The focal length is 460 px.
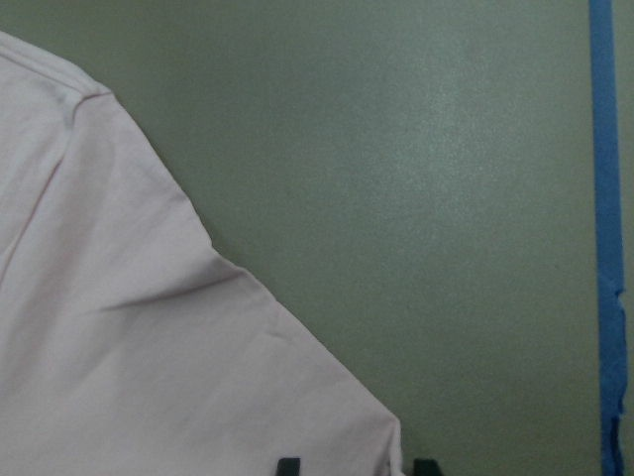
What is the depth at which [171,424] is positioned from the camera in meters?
0.168

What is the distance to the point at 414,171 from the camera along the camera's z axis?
0.626ft

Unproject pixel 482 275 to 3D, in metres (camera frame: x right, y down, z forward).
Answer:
(0.064, 0.015, 0.178)

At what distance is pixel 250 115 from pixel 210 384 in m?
0.113

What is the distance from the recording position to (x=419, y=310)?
17.6 centimetres

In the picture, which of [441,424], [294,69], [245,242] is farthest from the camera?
[294,69]

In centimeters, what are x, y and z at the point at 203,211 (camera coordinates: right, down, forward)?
(-4.8, -1.0, 19.0)

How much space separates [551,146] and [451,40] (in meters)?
0.065

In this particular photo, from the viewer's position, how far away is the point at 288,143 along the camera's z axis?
19.6cm

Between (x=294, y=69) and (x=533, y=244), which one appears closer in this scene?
(x=533, y=244)

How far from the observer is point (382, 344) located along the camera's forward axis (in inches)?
6.81

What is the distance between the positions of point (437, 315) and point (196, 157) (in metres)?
0.119

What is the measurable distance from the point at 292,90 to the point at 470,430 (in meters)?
0.154

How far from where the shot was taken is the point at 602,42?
0.203 meters

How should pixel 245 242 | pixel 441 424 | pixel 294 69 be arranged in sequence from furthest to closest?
pixel 294 69, pixel 245 242, pixel 441 424

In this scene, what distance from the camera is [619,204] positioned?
7.20 inches

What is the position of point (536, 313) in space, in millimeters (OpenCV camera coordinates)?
(83, 29, 173)

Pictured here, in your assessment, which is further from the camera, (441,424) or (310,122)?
(310,122)

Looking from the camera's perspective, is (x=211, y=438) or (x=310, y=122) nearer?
(x=211, y=438)

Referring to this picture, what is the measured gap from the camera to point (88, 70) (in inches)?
8.28

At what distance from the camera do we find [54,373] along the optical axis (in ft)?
0.573

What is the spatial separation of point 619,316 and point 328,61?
0.158 m

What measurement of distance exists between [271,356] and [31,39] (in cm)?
18.8
